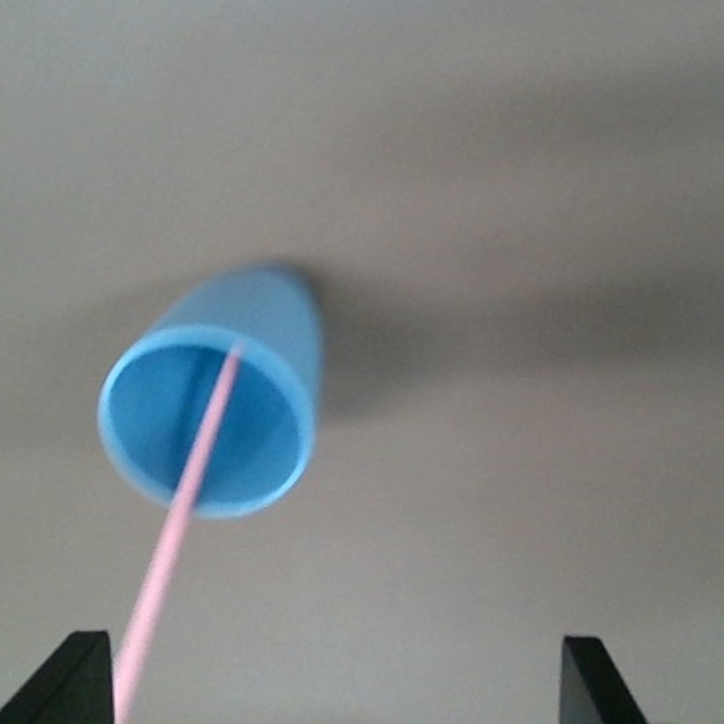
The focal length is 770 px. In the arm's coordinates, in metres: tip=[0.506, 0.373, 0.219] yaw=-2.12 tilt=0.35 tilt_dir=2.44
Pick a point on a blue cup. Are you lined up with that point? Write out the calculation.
Blue cup: at (261, 440)
Where the gripper would land: (390, 290)
Error right in the picture ≈ -0.054 m
Error up in the picture ≈ -0.044 m
Picture right, in the arm's axes = (cos(yaw), sin(yaw)) = (cos(-2.12), sin(-2.12)) = (-0.522, -0.853)
Picture up, in the arm's axes = (-sin(yaw), cos(yaw)) = (0.853, -0.522)
Move = error right · picture right + error up · picture up = -0.054 · (-0.522, -0.853) + (-0.044) · (0.853, -0.522) = (-0.009, 0.069) m
Goal = tip + move = (0.506, 0.373) + (-0.009, 0.069) = (0.497, 0.442) m
Length of the move = √((-0.009)² + 0.069²) = 0.070 m
Lined up (within 0.02 m)? 0.070 ≥ 0.02, so no
